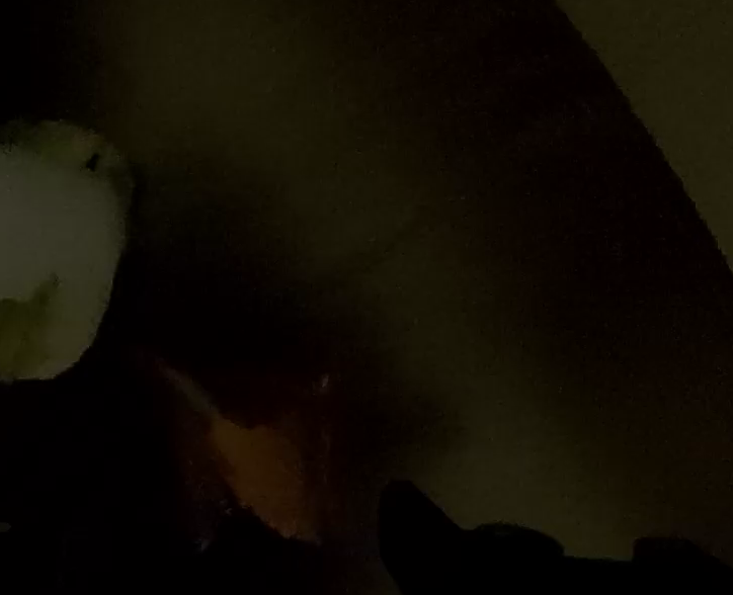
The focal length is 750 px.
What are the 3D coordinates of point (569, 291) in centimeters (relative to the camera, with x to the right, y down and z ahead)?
(6.5, -0.2, 23.6)

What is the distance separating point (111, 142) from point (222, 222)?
0.04 meters

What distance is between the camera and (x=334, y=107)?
22.4cm

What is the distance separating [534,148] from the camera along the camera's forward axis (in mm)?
233

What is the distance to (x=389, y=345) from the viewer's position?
0.23 m

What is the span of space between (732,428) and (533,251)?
4.00 inches

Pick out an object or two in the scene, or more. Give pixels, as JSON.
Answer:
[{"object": "orange scrap", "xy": [256, 462]}]

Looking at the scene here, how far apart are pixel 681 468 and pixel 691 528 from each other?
25 millimetres

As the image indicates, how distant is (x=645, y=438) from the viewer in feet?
0.80

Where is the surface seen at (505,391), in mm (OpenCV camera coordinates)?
(44, 29, 234)

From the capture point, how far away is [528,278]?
23.4 cm

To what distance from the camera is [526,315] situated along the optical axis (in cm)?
23.4

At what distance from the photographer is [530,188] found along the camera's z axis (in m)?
0.23

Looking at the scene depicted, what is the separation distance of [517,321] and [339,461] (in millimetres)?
70

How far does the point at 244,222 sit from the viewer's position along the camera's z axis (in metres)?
0.22
